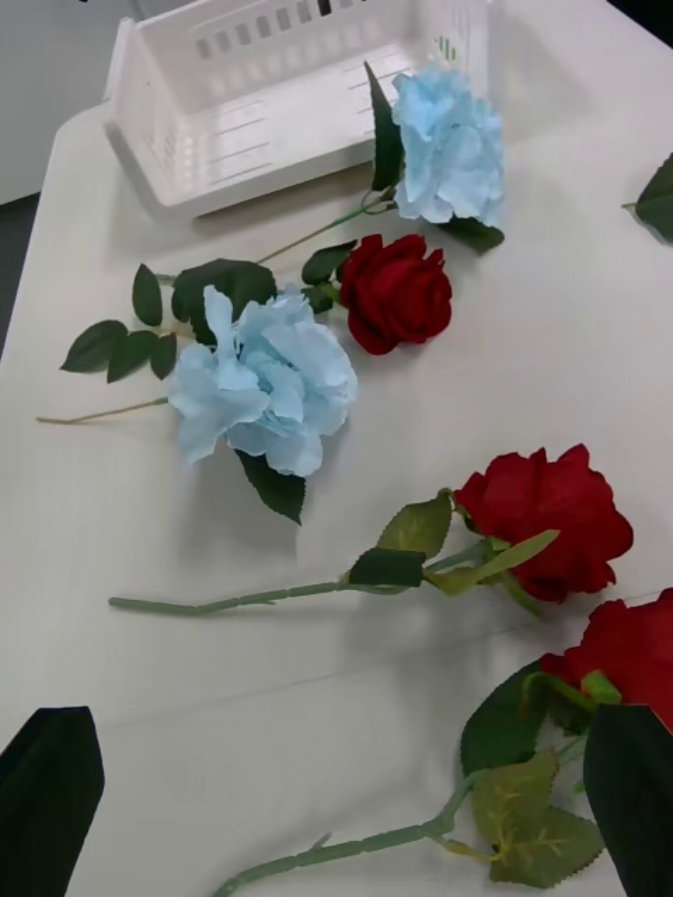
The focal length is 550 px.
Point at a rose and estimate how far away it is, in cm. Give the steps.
Position in the image: (512, 499)
Edge pixels: (507, 454), (600, 588)
Apparent span = √((600 - 507)² + (588 - 454)²) = 163 px
Actual span ≈ 7.8 cm
Distance = focal length × actual span / apparent span = 550 × 7.8 / 163 = 26.3 cm
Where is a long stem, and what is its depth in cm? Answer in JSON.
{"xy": [70, 422], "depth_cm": 46.7}
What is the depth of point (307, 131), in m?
0.614
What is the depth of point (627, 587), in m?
0.290
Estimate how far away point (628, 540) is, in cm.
25.4
